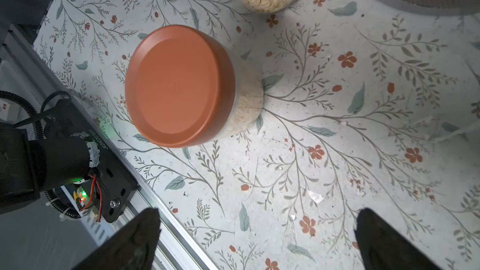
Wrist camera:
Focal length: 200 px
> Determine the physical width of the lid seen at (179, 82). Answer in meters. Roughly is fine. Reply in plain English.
In reality, the lid seen at (179, 82) is 0.08 m wide.
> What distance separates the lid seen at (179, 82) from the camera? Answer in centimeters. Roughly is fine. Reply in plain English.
Looking through the camera, the lid seen at (179, 82) is about 14 cm away.
